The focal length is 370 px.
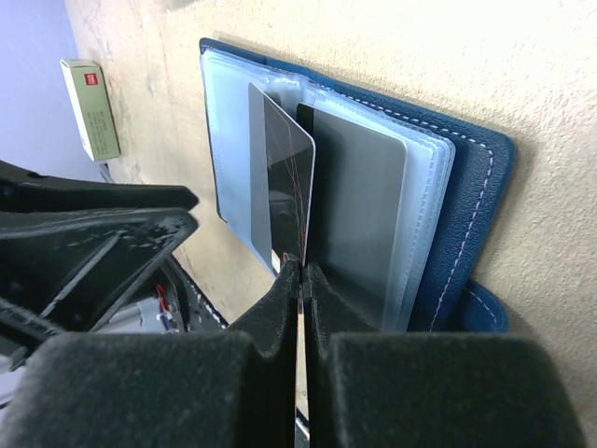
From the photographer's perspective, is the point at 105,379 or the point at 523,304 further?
the point at 523,304

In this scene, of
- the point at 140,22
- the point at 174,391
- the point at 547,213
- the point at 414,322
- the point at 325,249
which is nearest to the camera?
the point at 174,391

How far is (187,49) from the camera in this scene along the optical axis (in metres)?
0.213

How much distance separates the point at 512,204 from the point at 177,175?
0.266 meters

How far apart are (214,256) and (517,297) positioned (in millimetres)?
230

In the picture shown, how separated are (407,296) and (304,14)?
0.330 ft

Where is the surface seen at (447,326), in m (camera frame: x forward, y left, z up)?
(0.107, -0.042, -0.028)

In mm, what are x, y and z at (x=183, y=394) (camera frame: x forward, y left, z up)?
(31, 10, -14)

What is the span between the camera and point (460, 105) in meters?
0.090

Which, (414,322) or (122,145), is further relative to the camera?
(122,145)

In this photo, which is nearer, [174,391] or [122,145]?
[174,391]

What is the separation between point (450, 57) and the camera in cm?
8.9

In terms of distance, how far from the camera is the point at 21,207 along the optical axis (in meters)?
0.181

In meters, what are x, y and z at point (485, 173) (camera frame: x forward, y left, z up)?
(0.084, -0.042, 0.013)

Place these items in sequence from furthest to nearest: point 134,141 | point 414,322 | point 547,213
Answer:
1. point 134,141
2. point 414,322
3. point 547,213

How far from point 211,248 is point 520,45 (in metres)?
0.245

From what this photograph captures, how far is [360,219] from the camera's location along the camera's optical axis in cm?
11.3

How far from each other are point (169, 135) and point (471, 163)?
257 millimetres

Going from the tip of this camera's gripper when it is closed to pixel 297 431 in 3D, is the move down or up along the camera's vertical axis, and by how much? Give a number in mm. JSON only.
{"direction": "down", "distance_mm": 31}

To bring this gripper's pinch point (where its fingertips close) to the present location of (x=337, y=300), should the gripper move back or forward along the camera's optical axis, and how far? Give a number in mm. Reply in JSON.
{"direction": "back", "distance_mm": 50}

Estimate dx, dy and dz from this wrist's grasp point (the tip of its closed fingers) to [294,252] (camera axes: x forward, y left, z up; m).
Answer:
(0.001, 0.003, 0.006)

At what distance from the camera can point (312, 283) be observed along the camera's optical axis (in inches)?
4.49

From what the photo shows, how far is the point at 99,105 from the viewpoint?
0.438 m

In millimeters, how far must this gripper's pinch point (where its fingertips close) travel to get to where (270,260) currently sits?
31

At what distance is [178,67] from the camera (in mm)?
232

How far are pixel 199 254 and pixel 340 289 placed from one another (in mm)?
208

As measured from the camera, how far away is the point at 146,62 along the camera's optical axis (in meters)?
0.280
